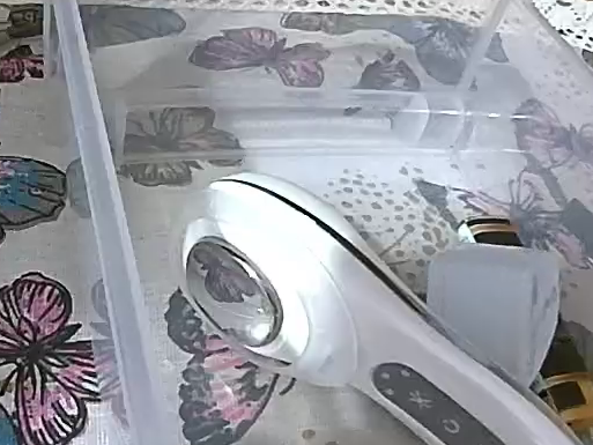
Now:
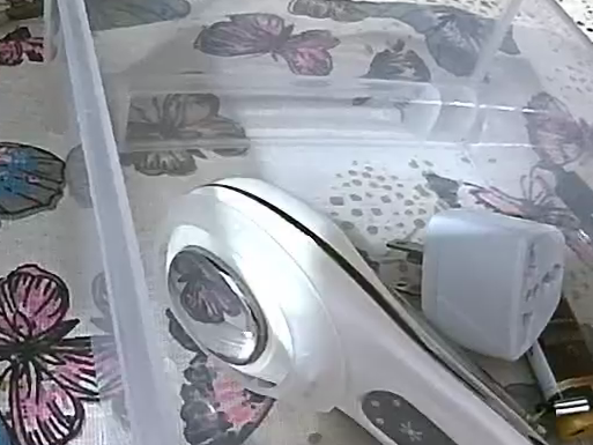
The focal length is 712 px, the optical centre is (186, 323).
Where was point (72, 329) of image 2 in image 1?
[74, 334]
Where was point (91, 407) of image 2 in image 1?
[93, 407]
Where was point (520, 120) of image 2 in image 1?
[509, 126]
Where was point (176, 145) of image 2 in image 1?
[173, 156]
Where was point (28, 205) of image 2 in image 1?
[31, 216]
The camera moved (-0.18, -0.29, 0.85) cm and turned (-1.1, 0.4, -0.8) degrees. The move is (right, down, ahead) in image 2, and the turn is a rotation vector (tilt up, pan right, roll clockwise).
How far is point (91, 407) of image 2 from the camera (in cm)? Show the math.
Match in image 1: (93, 407)
Lens distortion: small
Without the rotation = (93, 407) rotated by (1.1, -0.4, 0.8) degrees = (87, 392)
Parallax in y = 392 - 407 = -15 px
Pixels from centre = 392 - 323 = 69 px
Depth = (focal length × move down - pixels from centre × move ahead) / parallax = (712 × (-0.29) - 69 × 0.85) / (-15) = (-206.48 - 58.65) / (-15) = -265.13 / (-15) = 17.7 cm
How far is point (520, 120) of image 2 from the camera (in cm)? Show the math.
Match in image 1: (509, 126)
Lens distortion: too large to triangulate
Estimated depth ≈ 23.1 cm
